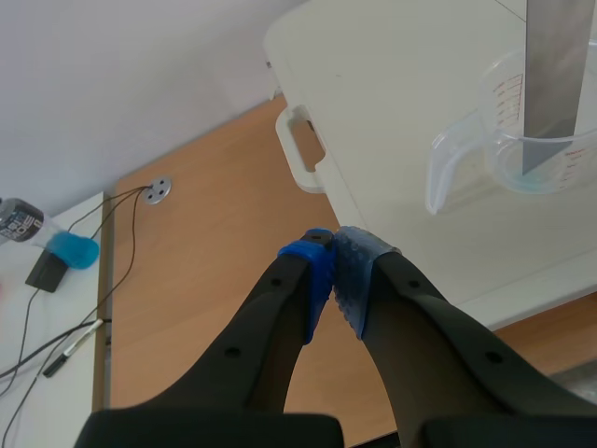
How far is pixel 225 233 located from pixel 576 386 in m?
0.550

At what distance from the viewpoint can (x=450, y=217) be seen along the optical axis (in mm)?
318

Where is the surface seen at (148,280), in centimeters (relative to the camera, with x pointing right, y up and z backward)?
(-28.8, -9.3, -69.1)

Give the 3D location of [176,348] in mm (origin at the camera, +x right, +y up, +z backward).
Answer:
(-204, -193, -599)

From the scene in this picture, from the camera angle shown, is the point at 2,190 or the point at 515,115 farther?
the point at 2,190

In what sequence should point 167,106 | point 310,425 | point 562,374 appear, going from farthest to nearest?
point 167,106 > point 562,374 > point 310,425

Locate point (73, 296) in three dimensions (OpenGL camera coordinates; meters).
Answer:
(-0.456, -0.130, -0.727)

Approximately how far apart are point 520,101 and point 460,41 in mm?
157

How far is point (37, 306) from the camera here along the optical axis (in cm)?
74.7

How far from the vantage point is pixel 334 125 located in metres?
0.416

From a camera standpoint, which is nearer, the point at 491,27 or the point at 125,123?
the point at 491,27

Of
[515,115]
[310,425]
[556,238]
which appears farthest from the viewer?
[515,115]

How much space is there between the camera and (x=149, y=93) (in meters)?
0.747

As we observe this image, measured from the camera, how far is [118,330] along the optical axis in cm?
65.8

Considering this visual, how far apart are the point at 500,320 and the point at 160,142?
790 millimetres

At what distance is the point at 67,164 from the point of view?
816 millimetres

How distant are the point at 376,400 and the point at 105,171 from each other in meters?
0.770

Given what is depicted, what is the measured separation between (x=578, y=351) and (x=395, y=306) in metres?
0.451

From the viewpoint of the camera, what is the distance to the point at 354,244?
109mm

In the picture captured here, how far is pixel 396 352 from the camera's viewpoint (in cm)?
8.9

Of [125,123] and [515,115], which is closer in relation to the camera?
[515,115]

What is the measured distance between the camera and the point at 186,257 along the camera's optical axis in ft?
2.251

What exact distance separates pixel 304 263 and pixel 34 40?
2.504 feet
